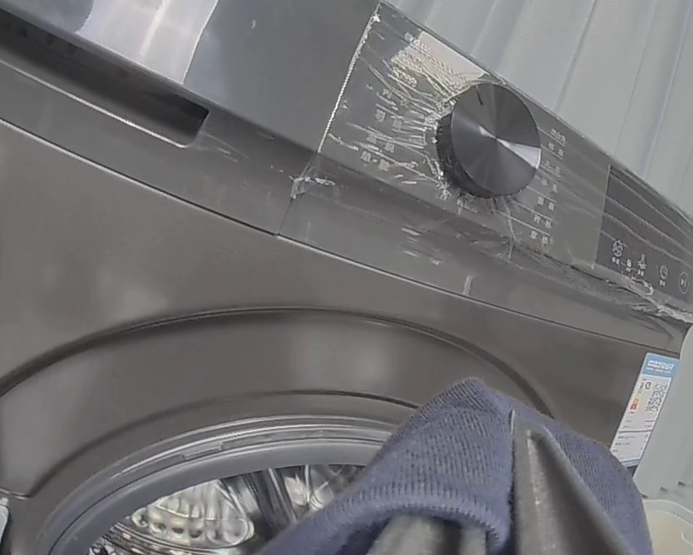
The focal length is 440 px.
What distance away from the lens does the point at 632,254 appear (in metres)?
0.27

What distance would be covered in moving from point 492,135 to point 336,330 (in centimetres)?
12.5

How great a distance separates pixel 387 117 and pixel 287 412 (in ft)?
0.51

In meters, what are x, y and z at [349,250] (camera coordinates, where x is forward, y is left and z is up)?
(0.210, -0.001, 0.013)

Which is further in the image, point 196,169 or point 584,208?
point 584,208

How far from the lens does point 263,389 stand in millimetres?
229

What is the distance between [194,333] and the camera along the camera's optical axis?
0.689ft

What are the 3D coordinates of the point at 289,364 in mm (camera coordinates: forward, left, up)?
(229, 29, -43)

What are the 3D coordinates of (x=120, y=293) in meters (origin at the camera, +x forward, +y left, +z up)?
(0.188, 0.095, -0.009)

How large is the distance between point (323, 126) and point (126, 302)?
0.364 feet

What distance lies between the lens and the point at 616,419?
12.46 inches

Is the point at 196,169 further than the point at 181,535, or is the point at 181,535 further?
the point at 181,535

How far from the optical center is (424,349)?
0.25 metres

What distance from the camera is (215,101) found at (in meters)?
0.17

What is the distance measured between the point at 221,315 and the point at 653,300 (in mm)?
291

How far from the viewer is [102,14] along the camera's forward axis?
0.488 ft

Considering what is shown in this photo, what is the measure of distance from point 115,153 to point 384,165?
11.3 cm

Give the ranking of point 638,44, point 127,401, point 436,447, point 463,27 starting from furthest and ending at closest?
point 638,44 → point 463,27 → point 127,401 → point 436,447

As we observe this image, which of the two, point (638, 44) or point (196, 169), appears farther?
point (638, 44)

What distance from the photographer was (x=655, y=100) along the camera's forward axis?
0.94m

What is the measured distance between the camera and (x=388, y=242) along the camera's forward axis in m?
0.21

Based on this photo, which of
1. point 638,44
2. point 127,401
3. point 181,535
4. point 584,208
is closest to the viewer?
point 127,401

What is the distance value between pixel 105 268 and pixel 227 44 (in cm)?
10.3
